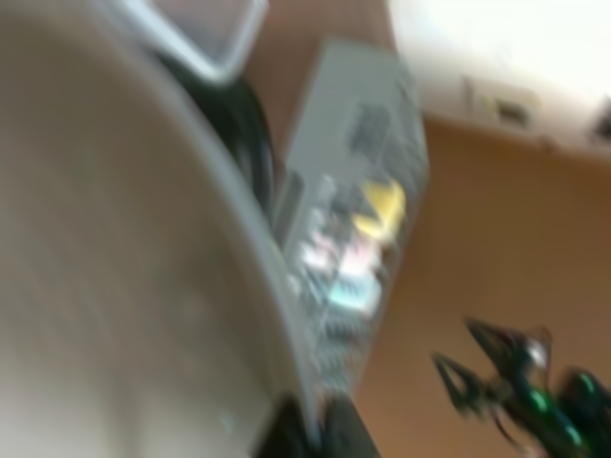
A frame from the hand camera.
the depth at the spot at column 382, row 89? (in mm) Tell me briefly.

Around 637 mm.

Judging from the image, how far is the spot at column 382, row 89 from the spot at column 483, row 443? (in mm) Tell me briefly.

Around 746 mm, point to point.

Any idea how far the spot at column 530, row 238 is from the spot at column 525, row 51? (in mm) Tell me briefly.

roughly 411 mm

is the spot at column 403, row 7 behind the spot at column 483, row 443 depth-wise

No.

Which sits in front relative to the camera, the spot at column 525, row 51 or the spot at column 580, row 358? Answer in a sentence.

The nearer one is the spot at column 525, row 51.

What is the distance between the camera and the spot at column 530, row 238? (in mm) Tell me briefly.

Roughly 1115 mm from the viewpoint.

